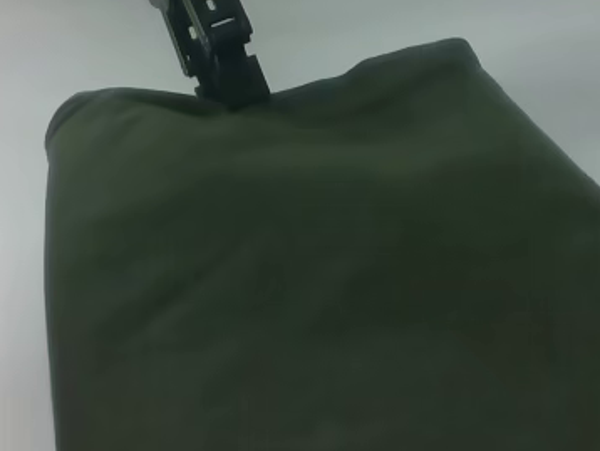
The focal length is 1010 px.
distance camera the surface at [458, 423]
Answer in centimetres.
It's roughly 30.4 centimeters from the lens.
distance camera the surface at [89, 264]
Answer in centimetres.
It's roughly 36.8 centimeters from the lens.
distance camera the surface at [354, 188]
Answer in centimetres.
It's roughly 40.5 centimeters from the lens.
